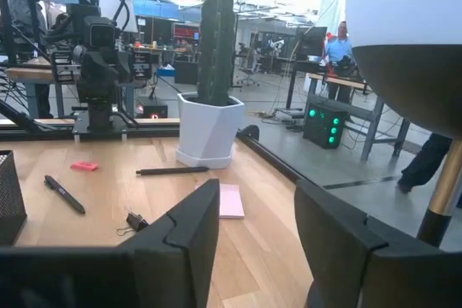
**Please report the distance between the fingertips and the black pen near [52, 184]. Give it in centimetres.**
Roughly 44.9 centimetres

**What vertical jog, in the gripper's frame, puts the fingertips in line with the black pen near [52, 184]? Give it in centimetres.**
Down 14.4 centimetres

